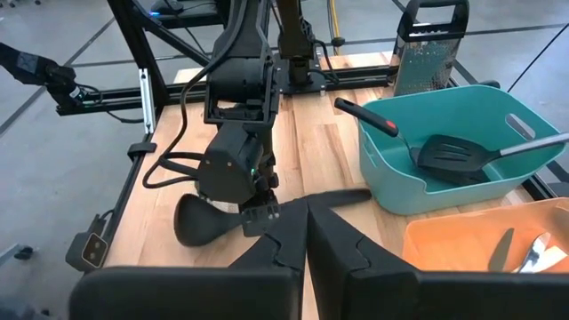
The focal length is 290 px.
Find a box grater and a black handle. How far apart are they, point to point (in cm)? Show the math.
Box grater: pixel (428, 43), depth ≈ 54.5 cm
Black handle: pixel (347, 106), depth ≈ 46.2 cm
Offset in the image plane ≈ 22.2 cm
Depth offset = 54.5 - 46.2 = 8.3 cm
Total distance = sqrt(offset in the image plane^2 + depth offset^2) = sqrt(22.2^2 + 8.3^2) = 23.7 cm
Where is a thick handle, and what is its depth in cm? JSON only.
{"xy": [557, 139], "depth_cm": 40.8}
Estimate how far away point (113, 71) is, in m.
2.776
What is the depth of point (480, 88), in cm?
51.4
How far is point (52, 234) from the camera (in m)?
1.532
